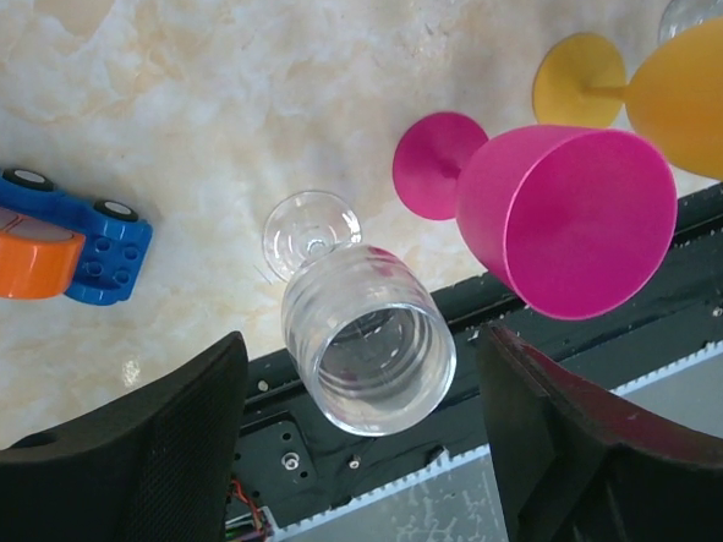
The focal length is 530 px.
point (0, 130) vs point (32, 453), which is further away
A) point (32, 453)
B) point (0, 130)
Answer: B
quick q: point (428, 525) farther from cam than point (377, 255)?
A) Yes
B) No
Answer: A
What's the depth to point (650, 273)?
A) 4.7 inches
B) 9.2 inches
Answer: B
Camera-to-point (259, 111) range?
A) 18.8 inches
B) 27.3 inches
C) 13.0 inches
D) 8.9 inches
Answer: C
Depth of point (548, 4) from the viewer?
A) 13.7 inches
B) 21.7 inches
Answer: A
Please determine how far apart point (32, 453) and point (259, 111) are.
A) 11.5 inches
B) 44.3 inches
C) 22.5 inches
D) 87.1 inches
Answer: A
